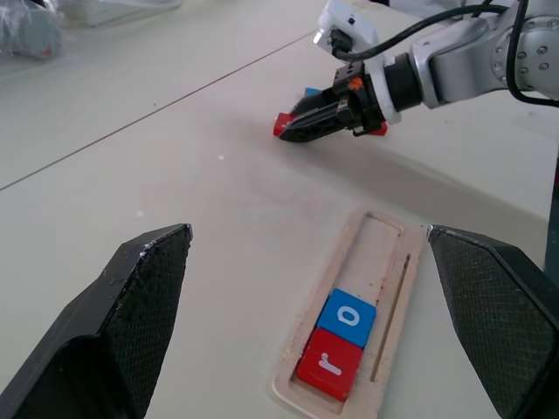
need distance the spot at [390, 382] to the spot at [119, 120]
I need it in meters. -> approx. 0.324m
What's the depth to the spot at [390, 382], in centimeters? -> approx. 20.2cm
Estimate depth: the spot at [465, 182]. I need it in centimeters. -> approx. 34.5cm
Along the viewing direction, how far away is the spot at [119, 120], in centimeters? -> approx. 33.8cm
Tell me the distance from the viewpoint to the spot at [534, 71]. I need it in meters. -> approx. 0.242m
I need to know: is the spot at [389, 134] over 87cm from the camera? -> nope
